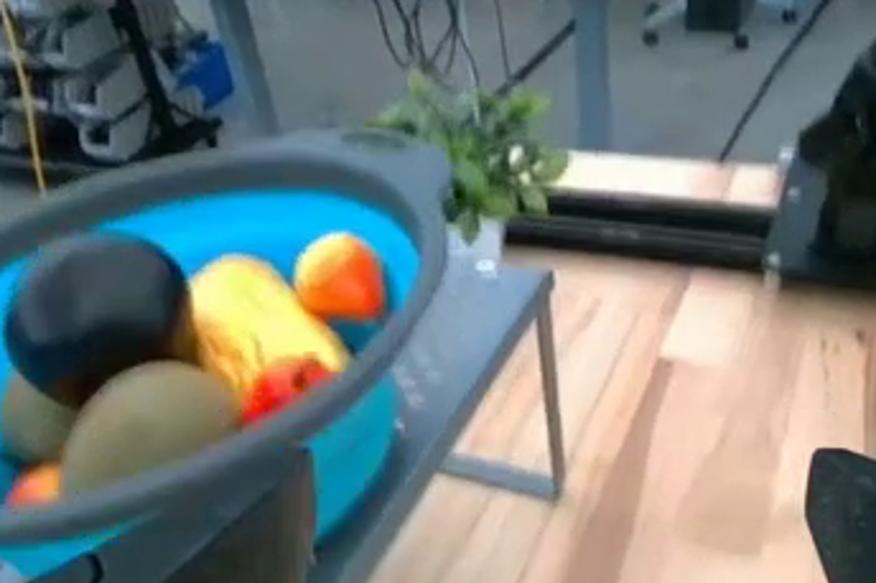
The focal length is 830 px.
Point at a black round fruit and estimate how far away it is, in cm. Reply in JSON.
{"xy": [98, 316], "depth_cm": 24.0}
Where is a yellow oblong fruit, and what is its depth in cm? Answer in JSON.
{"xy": [258, 327], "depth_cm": 28.0}
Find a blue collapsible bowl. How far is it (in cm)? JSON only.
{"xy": [370, 187], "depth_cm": 30.3}
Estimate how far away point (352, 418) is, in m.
0.24
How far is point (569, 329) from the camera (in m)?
0.60
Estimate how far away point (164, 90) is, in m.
2.94
